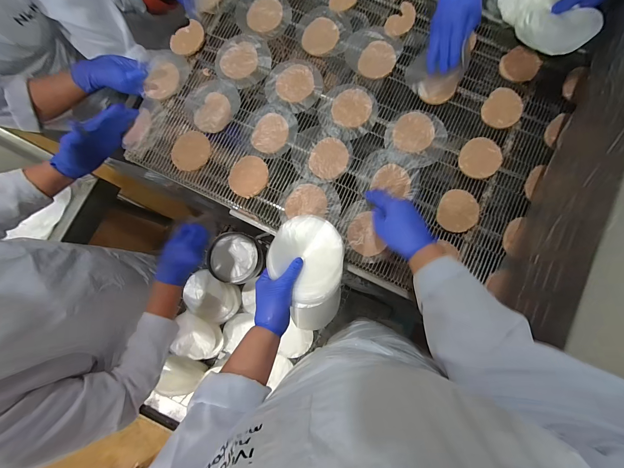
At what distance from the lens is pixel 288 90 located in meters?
0.592

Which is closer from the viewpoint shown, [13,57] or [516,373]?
[516,373]

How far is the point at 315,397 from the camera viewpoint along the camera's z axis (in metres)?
0.231

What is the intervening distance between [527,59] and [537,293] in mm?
489

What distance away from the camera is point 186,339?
2.591 ft

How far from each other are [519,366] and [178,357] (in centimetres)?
80.4

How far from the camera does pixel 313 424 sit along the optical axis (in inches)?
7.83

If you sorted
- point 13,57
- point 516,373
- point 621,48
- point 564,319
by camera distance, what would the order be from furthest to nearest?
point 13,57 > point 621,48 > point 564,319 > point 516,373

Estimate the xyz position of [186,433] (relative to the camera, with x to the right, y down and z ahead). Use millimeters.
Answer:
(-150, 239, 332)

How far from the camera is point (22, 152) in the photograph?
0.814 m

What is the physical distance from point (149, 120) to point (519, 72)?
2.584 ft

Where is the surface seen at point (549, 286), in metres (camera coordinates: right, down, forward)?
(0.331, 0.073, 0.386)

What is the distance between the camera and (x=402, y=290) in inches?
20.60

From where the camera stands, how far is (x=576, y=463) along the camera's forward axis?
0.153 metres

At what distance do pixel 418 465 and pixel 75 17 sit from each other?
2.965ft

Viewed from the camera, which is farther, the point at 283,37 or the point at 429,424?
the point at 283,37

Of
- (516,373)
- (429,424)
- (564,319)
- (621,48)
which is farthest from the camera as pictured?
(621,48)

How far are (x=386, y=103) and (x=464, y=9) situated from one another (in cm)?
18.9

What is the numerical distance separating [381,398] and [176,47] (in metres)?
0.765

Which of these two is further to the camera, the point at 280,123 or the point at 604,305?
the point at 280,123

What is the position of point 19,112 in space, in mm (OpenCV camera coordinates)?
(-617, -256, 582)

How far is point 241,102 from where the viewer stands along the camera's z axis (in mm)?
595

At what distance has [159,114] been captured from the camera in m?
0.598
